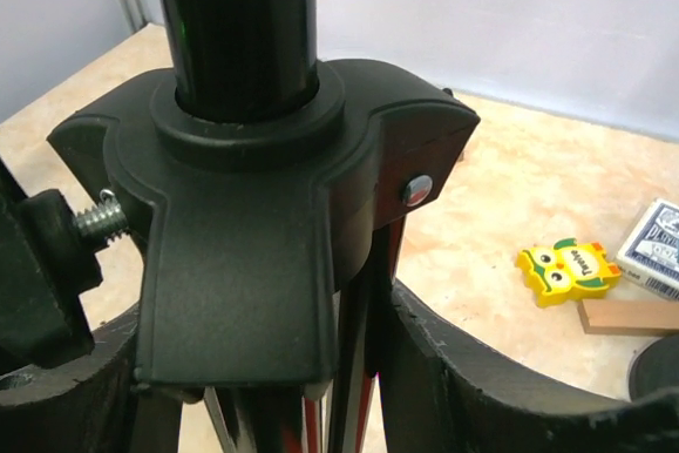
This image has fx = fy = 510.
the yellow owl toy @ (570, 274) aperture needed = 7 cm
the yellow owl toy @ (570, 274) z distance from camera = 41 cm
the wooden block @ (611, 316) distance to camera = 39 cm
